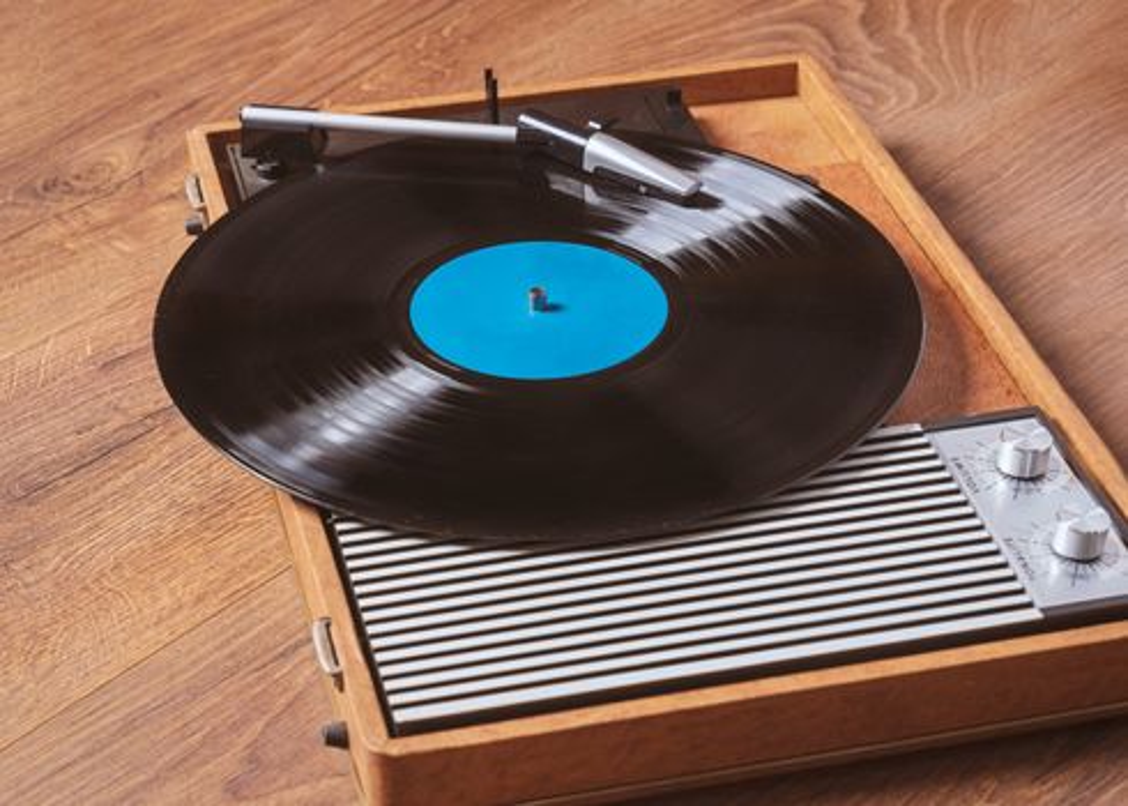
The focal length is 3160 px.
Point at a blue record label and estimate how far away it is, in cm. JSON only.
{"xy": [539, 309], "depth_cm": 123.9}
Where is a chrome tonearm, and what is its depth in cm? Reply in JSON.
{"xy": [479, 132], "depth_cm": 134.8}
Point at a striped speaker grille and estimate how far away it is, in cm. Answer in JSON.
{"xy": [682, 595], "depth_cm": 111.4}
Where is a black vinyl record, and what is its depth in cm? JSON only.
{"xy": [535, 445], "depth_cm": 115.9}
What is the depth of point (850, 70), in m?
1.582
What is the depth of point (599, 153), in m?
1.332
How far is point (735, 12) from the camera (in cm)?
164.8
